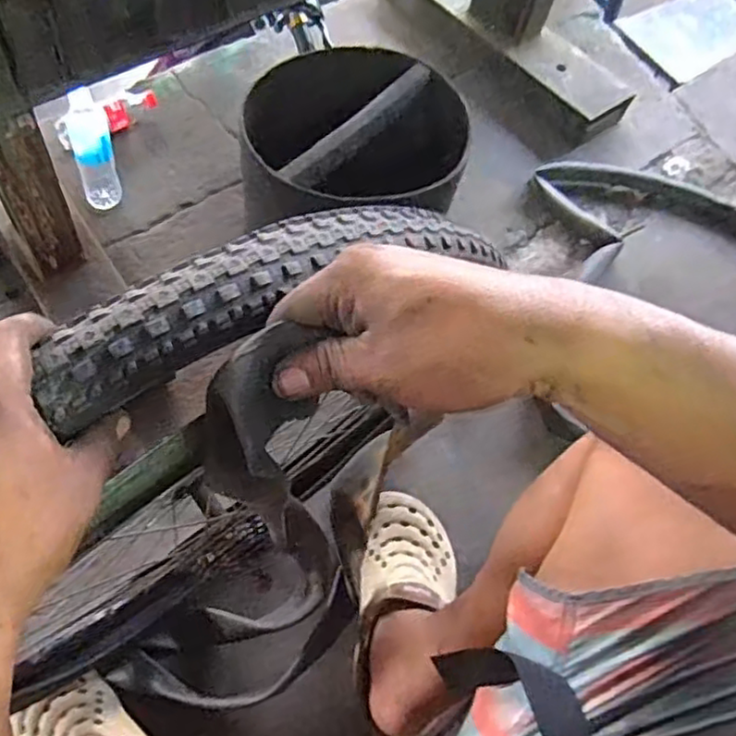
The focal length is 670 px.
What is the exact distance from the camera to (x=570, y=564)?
1.796 feet

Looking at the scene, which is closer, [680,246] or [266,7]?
[266,7]

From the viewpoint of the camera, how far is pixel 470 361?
290 millimetres

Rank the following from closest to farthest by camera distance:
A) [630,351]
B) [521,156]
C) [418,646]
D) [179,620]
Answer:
[630,351] < [418,646] < [179,620] < [521,156]

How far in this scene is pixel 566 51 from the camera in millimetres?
1339

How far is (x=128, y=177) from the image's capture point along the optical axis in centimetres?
114.0

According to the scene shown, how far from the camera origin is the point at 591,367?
0.951 feet

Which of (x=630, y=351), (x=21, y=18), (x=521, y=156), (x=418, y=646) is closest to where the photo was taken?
(x=630, y=351)

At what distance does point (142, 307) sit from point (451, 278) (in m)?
0.146

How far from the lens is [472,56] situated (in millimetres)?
1364

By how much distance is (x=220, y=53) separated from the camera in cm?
134.1

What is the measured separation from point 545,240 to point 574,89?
13.00 inches

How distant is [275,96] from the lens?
89.2 centimetres

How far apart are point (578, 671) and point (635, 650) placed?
4.1 centimetres

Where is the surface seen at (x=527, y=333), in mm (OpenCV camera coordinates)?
(62, -14, 284)

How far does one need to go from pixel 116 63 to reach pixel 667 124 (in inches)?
43.05

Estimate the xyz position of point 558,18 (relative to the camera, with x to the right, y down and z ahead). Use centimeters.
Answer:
(39.5, -74.8, 150.4)

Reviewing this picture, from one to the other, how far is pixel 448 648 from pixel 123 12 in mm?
738

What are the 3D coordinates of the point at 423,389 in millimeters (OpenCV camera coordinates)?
(22, 9, 294)

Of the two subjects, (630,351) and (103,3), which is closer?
(630,351)

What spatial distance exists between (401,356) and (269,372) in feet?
0.235

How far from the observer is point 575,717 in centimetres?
47.9

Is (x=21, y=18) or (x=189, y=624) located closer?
(x=21, y=18)
